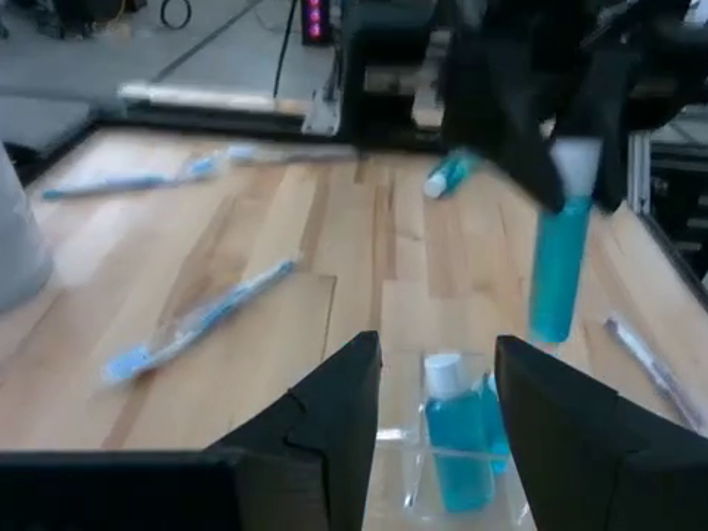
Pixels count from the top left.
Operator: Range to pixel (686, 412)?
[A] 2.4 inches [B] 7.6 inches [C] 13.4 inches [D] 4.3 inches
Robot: C
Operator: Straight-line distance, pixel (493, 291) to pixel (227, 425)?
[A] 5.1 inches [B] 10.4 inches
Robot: B
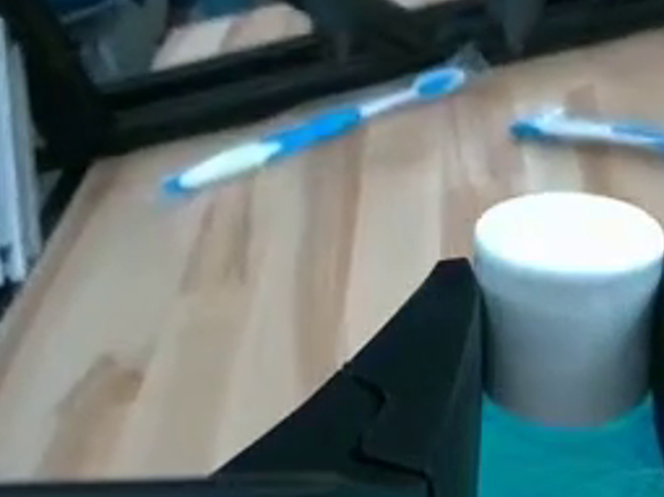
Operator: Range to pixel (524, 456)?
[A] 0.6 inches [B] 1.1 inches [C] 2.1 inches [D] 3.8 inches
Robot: D
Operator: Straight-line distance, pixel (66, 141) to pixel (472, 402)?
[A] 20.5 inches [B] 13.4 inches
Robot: A
